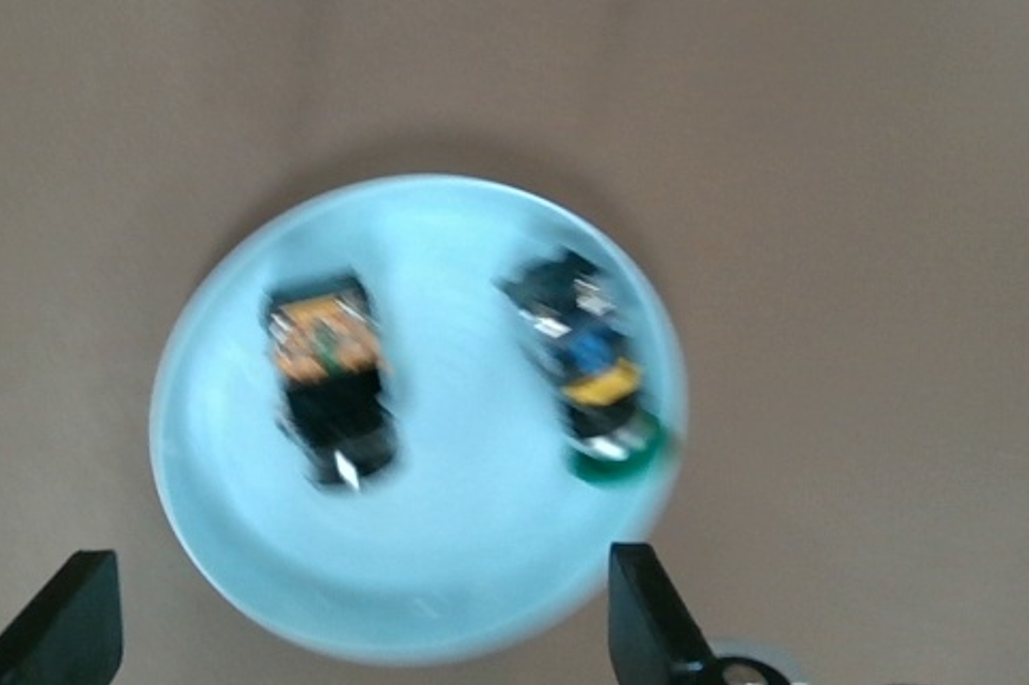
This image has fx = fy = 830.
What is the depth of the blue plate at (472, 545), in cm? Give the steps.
True size ~ 18.9 cm
Edge pixels: (233, 601), (602, 233)
Size in pixels = sqrt((602 - 233)**2 + (601 - 233)**2) = 521 px
Distance from the camera = focal length * true size / size in pixels = 830 * 18.9 / 521 = 30.1 cm
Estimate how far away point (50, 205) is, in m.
0.271
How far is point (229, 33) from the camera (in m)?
0.265
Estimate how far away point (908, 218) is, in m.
0.318
